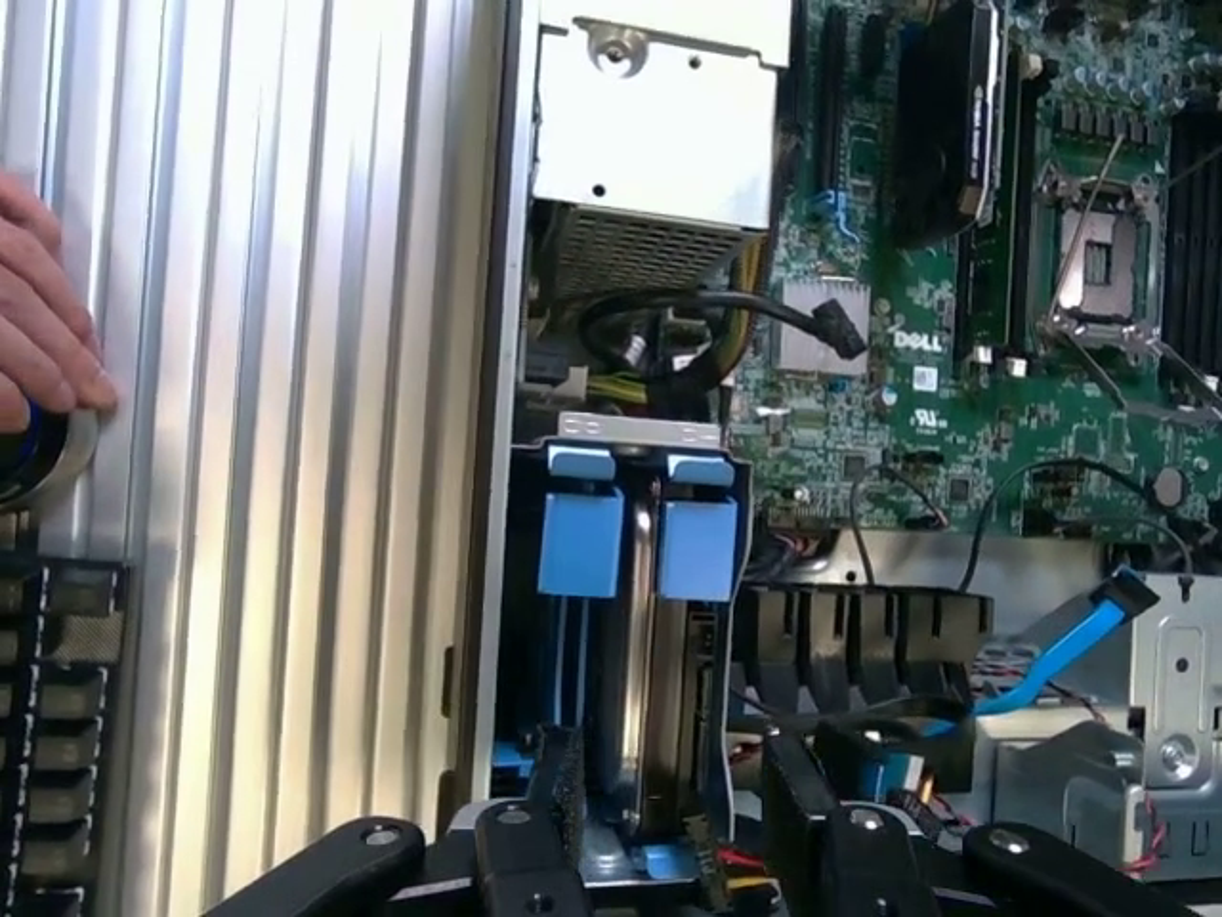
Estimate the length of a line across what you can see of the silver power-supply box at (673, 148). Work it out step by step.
Actual size ≈ 6.2 cm
Opposite edges: (537, 148), (772, 148)
Size in pixels = 772 - 537 = 235 px
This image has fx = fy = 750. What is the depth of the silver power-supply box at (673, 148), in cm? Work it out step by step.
Distance from the camera = focal length × actual size / size in pixels = 750 × 6.2 / 235 = 19.8 cm
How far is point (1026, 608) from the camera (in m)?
0.397
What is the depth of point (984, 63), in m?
0.297
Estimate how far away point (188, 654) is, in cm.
32.3
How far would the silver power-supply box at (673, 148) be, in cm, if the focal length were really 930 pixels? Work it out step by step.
Distance from the camera = focal length × actual size / size in pixels = 930 × 6.2 / 235 = 24.5 cm
